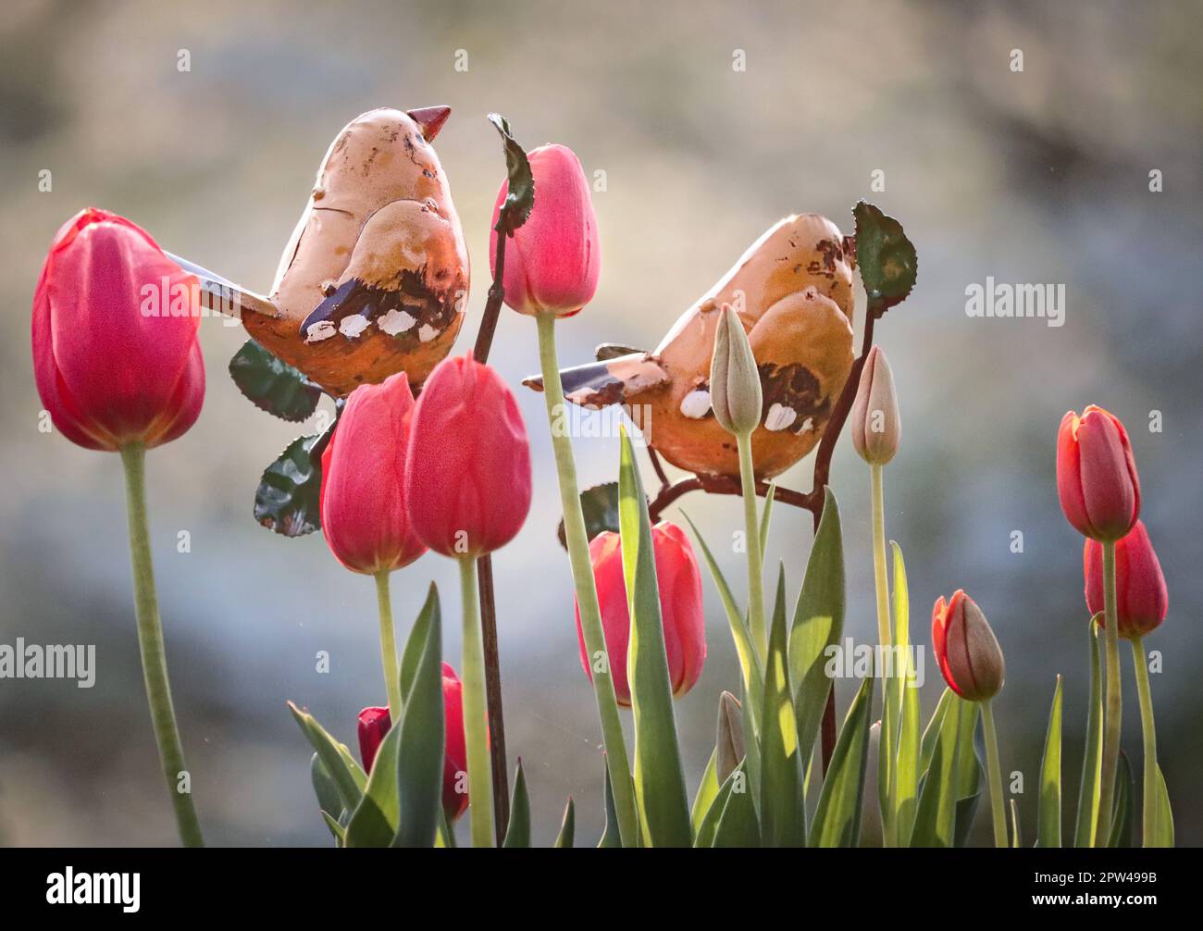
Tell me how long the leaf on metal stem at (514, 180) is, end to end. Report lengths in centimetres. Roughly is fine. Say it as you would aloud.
three centimetres

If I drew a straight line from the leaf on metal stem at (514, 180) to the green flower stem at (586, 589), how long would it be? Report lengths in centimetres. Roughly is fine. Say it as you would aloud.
eleven centimetres

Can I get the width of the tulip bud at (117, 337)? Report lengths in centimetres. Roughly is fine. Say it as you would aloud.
four centimetres

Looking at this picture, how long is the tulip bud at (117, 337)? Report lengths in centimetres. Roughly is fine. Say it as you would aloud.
five centimetres

